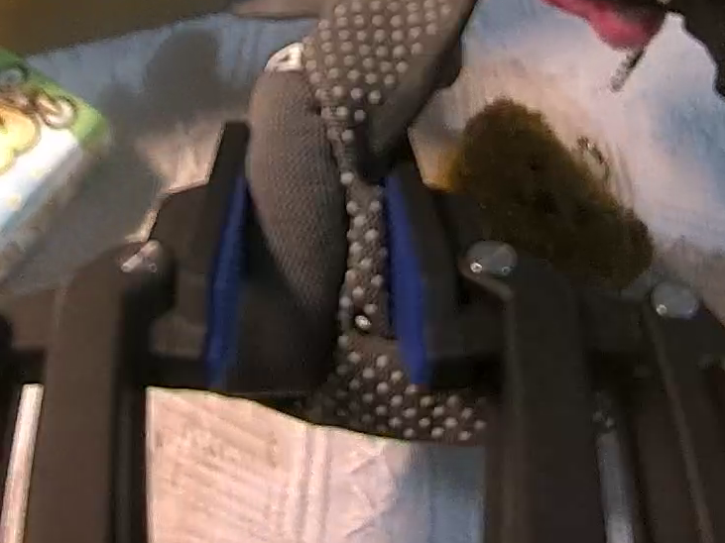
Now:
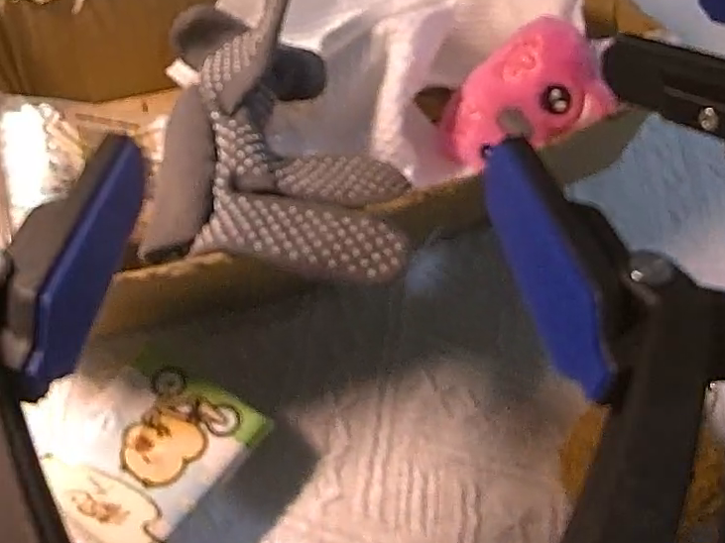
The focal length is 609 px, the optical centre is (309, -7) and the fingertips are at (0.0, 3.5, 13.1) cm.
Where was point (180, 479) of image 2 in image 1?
[8, 171]
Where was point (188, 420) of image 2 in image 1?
[23, 110]
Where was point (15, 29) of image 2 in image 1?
out of view
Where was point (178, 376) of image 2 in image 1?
[19, 72]
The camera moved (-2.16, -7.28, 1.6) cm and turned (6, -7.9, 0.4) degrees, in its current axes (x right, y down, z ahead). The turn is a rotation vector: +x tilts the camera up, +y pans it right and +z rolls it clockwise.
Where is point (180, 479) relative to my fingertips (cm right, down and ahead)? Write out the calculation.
Same point in image 1: (8, 171)
Lens distortion: too large to triangulate
Depth by eye ≈ 12.4 cm
Right of the camera ≈ -3.6 cm
Down from the camera ≈ 13.3 cm
From the fingertips = (right, down, depth) - fingertips = (-3.6, 13.3, 12.4) - (0.0, 3.5, 13.1) = (-3.6, 9.8, -0.7) cm
Between the fingers? no
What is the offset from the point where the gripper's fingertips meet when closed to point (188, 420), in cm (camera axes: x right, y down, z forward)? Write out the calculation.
Same point in image 1: (23, 110)
Lens distortion: too large to triangulate
Depth by eye ≈ 13.9 cm
Right of the camera ≈ -3.4 cm
Down from the camera ≈ 12.1 cm
From the fingertips = (right, down, depth) - fingertips = (-3.4, 12.1, 13.9) - (0.0, 3.5, 13.1) = (-3.4, 8.6, 0.8) cm
Between the fingers? no
